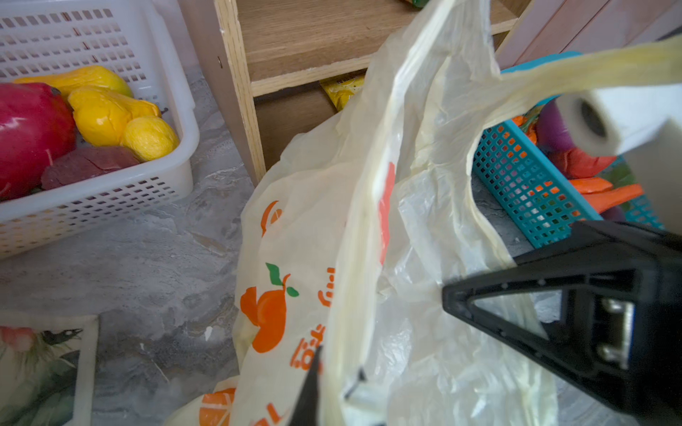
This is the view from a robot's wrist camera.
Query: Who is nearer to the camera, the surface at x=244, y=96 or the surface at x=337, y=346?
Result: the surface at x=337, y=346
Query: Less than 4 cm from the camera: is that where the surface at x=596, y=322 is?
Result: no
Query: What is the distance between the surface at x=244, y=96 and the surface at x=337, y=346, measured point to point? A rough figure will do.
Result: 16 cm
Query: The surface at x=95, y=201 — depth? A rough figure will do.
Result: 22 cm
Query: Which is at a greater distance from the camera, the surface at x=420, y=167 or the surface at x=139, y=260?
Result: the surface at x=139, y=260
